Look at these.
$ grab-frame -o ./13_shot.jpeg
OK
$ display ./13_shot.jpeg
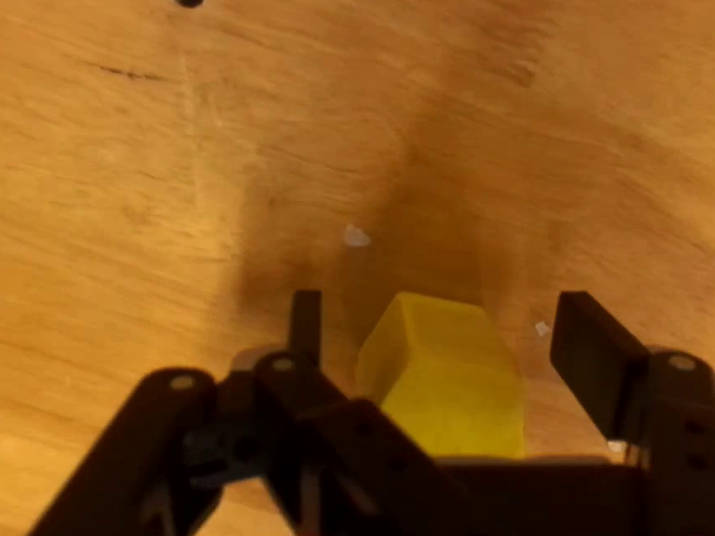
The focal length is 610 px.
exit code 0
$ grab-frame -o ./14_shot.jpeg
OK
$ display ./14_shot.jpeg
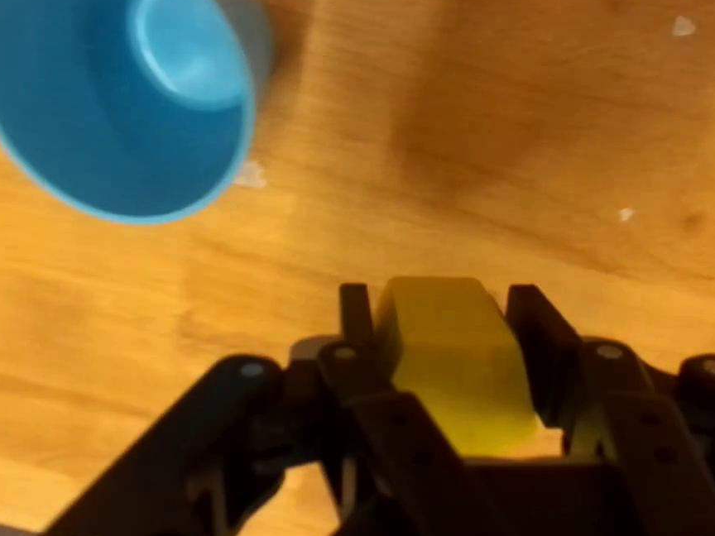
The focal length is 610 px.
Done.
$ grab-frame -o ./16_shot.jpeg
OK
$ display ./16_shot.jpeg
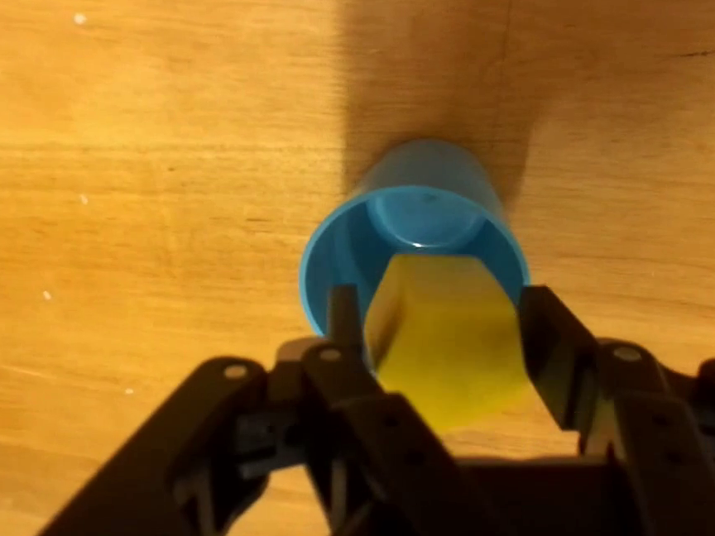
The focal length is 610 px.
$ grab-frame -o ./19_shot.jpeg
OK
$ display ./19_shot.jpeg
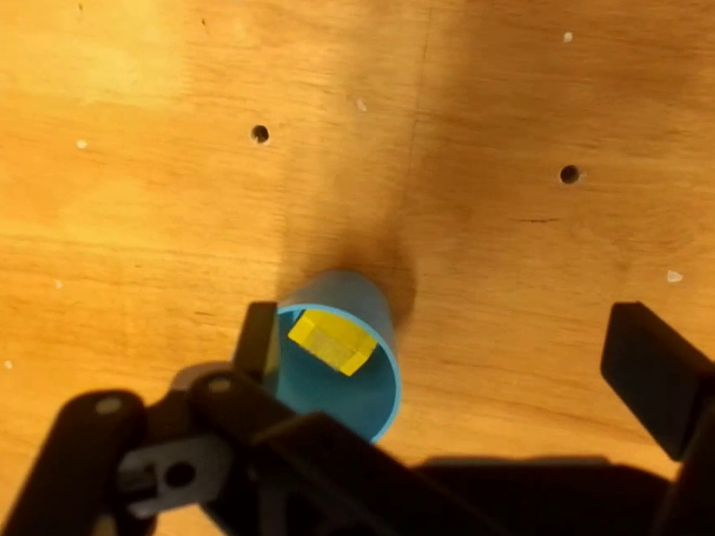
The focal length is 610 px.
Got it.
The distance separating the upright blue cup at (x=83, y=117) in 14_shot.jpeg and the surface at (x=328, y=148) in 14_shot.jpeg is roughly four inches.
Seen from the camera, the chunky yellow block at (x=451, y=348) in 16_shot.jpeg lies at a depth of six inches.
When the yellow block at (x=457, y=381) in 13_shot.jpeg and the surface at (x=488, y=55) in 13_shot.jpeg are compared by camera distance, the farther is the surface at (x=488, y=55) in 13_shot.jpeg.
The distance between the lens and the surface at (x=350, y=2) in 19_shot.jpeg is twelve inches.
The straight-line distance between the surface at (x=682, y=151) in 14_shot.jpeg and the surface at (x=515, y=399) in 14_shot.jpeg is six inches.
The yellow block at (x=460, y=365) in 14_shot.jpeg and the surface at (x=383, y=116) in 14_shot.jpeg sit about five inches from each other.
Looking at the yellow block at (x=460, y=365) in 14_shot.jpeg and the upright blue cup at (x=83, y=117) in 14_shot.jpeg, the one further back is the upright blue cup.
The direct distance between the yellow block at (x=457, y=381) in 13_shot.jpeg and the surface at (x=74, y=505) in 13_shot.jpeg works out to three inches.
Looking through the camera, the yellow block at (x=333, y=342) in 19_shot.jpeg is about twelve inches away.
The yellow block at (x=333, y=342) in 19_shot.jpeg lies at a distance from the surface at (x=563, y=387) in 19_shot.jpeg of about five inches.
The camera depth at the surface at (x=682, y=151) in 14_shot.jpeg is nine inches.
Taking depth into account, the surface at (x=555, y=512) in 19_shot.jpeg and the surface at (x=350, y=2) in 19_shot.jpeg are eleven inches apart.
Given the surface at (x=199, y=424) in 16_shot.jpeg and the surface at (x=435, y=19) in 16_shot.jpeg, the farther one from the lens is the surface at (x=435, y=19) in 16_shot.jpeg.
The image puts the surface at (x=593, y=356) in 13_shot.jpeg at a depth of six inches.
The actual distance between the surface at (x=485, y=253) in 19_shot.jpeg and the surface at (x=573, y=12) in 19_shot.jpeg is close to five inches.
